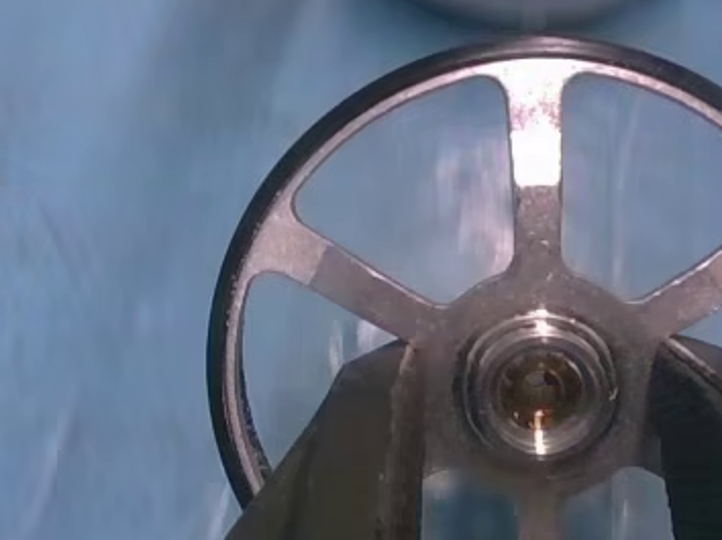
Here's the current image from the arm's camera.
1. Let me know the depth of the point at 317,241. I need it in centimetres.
Maybe 9.7 centimetres.
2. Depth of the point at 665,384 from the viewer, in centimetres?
8.6 centimetres or so.
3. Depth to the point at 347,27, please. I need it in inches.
Roughly 8.1 inches.
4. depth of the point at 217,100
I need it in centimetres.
The point at 217,100 sits about 19.9 centimetres away.
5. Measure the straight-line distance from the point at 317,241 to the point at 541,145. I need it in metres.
Approximately 0.029 metres.
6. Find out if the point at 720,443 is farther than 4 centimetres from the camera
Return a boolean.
true
